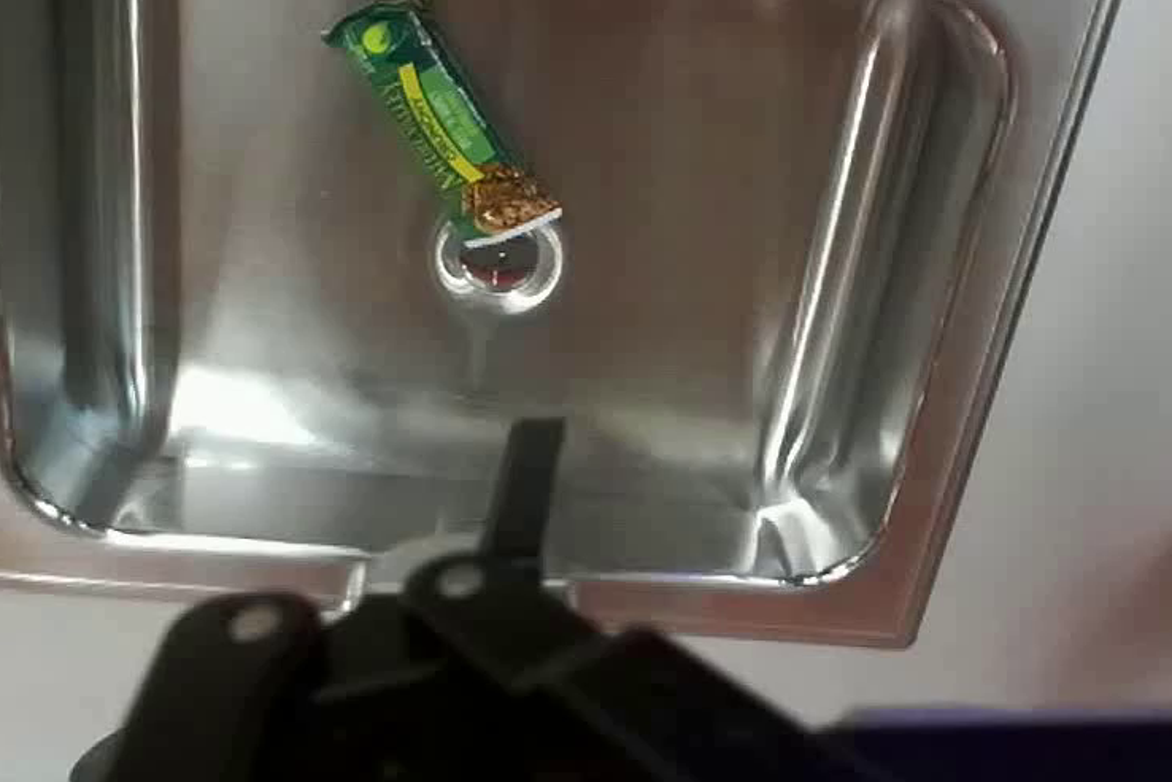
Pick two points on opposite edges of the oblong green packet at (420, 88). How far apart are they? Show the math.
Actual span ≈ 13.1 cm
Edge pixels: (367, 3), (514, 236)
Span in the image = √((514 − 367)² + (236 − 3)²) = 275 px
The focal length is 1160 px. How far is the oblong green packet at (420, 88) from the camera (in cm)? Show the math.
Depth = focal length × actual span ÷ span in the image = 1160 × 13.1 ÷ 275 = 55.3 cm
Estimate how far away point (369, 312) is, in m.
0.623
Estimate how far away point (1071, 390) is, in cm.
57.9
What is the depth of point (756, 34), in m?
0.575
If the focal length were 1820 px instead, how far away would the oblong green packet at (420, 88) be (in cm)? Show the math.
Depth = focal length × actual span ÷ span in the image = 1820 × 13.1 ÷ 275 = 86.7 cm
